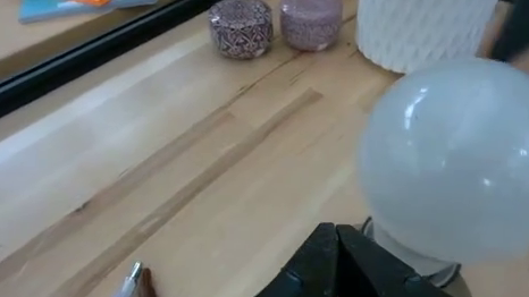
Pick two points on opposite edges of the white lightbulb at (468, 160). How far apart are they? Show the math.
Physical size ≈ 5.6 cm
Edges: (448, 62), (490, 259)
Size in pixels = √((490 - 448)² + (259 - 62)²) = 201 px
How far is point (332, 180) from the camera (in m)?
0.266
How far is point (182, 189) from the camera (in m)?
0.263
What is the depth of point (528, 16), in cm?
11.9
